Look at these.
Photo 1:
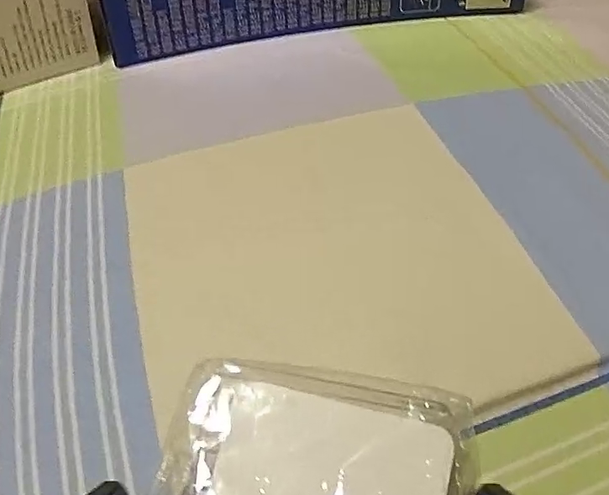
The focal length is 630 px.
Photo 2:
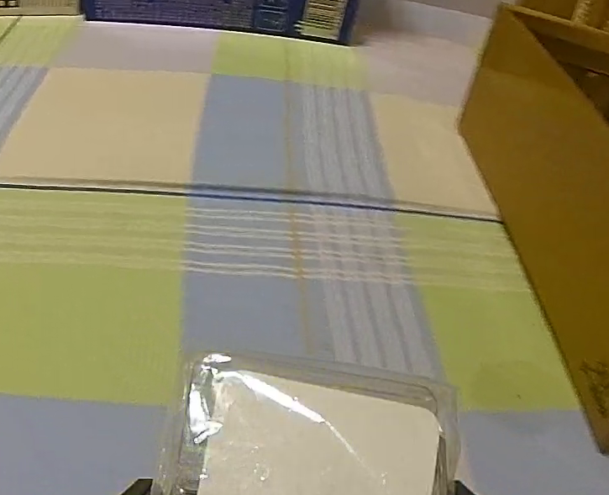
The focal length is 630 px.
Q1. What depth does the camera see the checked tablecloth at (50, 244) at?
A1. 36.4 centimeters.

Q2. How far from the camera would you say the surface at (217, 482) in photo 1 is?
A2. 13.5 centimeters.

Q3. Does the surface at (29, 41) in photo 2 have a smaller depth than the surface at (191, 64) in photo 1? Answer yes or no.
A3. No.

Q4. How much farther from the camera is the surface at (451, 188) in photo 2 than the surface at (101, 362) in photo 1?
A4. 28.5 centimeters.

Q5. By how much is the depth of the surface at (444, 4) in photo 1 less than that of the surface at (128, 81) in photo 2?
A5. 12.9 centimeters.

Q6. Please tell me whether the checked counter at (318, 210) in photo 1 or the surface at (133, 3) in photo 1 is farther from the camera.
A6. The surface at (133, 3) in photo 1.

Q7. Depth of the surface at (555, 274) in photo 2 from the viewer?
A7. 38.0 centimeters.

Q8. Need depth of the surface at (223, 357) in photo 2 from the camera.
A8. 14.1 centimeters.

